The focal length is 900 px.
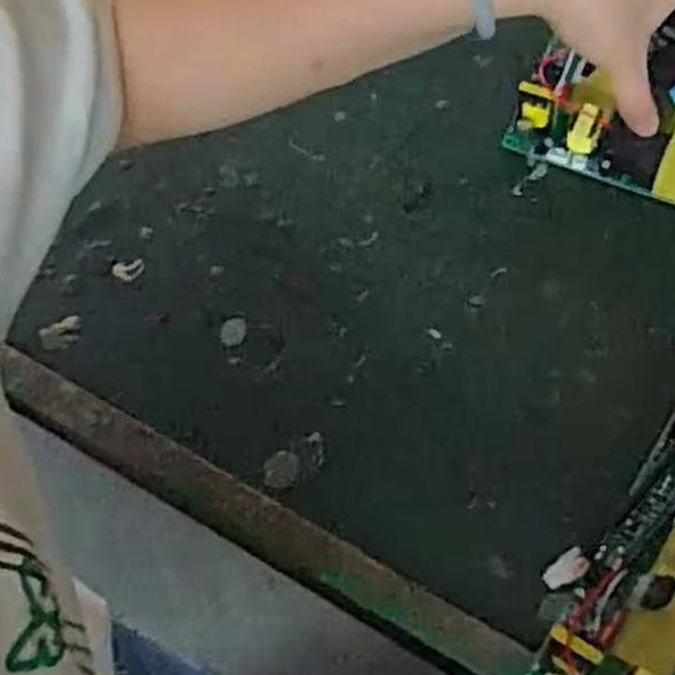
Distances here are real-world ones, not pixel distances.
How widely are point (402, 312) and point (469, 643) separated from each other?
17.2 cm

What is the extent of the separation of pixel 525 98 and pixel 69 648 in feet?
1.165

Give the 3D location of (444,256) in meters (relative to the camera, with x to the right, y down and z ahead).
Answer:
(0.061, -0.046, 0.501)

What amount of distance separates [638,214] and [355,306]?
16.8cm

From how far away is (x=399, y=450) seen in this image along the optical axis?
46.7 centimetres

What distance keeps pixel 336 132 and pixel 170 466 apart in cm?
21.2

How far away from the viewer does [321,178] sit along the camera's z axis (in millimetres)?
531

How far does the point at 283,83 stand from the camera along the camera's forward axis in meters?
0.411

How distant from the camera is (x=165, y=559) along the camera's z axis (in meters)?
1.058

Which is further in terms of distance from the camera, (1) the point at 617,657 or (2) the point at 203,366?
(2) the point at 203,366

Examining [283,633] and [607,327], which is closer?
[607,327]

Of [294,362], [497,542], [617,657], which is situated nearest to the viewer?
[617,657]

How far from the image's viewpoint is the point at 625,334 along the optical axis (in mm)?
465

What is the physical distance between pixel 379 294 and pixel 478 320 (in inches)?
2.23

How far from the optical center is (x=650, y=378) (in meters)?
0.450

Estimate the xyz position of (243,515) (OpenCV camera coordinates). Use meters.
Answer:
(-0.042, 0.085, 0.463)

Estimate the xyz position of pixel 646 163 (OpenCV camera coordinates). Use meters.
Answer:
(0.177, -0.100, 0.489)

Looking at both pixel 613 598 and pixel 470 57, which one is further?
pixel 470 57

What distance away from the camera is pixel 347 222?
20.41 inches

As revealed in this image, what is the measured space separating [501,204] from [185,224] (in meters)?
0.180

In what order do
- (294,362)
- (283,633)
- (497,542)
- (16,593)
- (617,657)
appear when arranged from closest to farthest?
(16,593) < (617,657) < (497,542) < (294,362) < (283,633)

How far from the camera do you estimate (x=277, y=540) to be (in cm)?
45.7

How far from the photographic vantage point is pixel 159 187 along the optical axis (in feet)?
1.795
